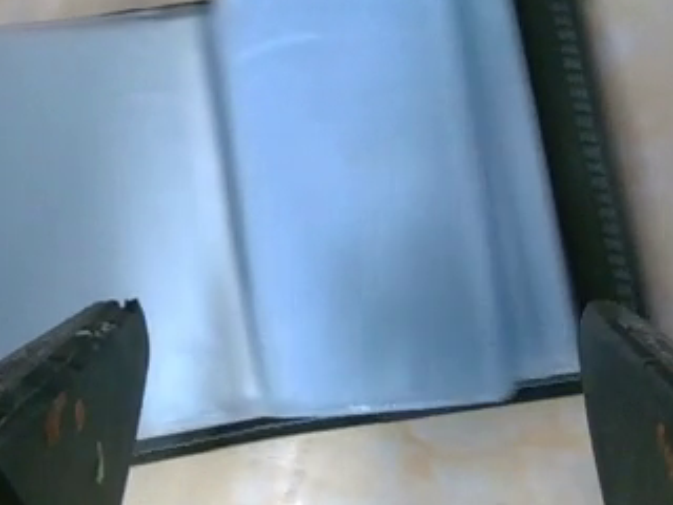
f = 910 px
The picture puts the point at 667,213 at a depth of 7 inches.
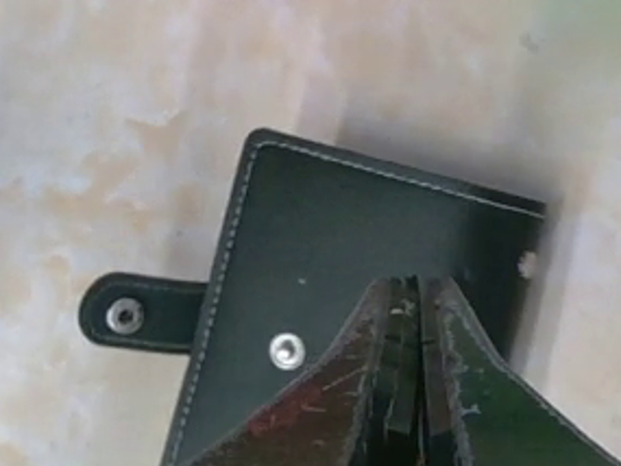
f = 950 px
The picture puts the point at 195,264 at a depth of 12 inches.
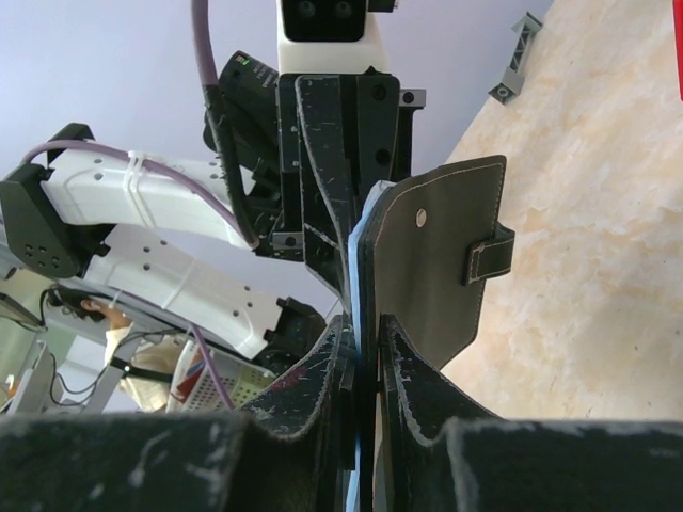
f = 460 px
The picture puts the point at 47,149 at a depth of 17 inches.
